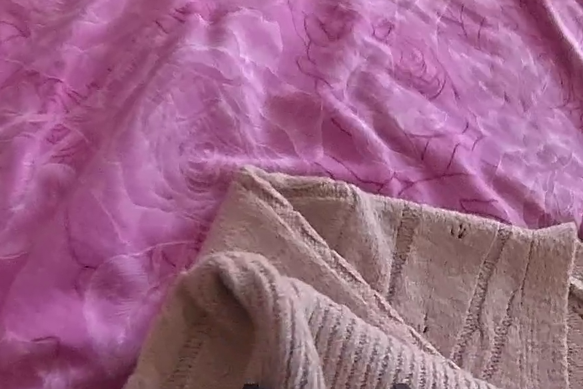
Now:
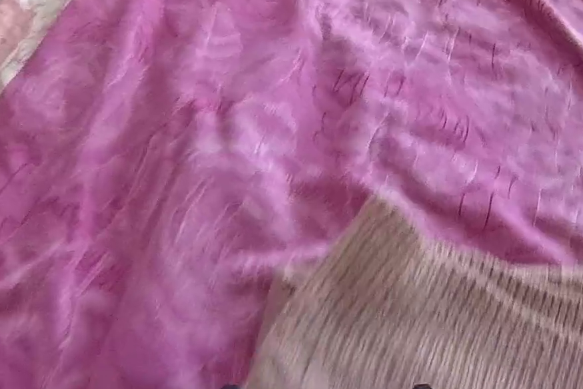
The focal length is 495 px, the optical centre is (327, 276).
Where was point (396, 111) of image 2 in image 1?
[380, 53]
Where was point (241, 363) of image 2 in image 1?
[188, 253]
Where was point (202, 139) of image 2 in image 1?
[192, 37]
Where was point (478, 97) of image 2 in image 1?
[459, 59]
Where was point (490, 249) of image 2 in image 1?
[446, 193]
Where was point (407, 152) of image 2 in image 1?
[383, 90]
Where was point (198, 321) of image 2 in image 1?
[153, 205]
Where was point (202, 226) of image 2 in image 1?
[177, 114]
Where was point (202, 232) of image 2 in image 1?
[176, 120]
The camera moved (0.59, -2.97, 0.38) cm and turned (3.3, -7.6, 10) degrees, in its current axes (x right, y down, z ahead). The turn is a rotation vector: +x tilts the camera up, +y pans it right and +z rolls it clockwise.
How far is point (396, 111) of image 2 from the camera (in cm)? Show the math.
Same point in image 1: (380, 53)
Lens distortion: too large to triangulate
Depth by eye: about 27.7 cm
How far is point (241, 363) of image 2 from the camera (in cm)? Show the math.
Same point in image 1: (188, 253)
Lens distortion: small
Corrected for the turn = (188, 253) rotated by (-3.3, 7.6, -10) degrees = (257, 300)
Disparity in y = 300 - 363 = -63 px
Pixels from centre = 300 - 276 = 24 px
Depth = (focal length * move down - pixels from centre * move ahead) / disparity = (495 * (-2.97) - 24 * 0.38) / (-63) = (-1470.15 - 9.12) / (-63) = -1479.27 / (-63) = 23.5 cm
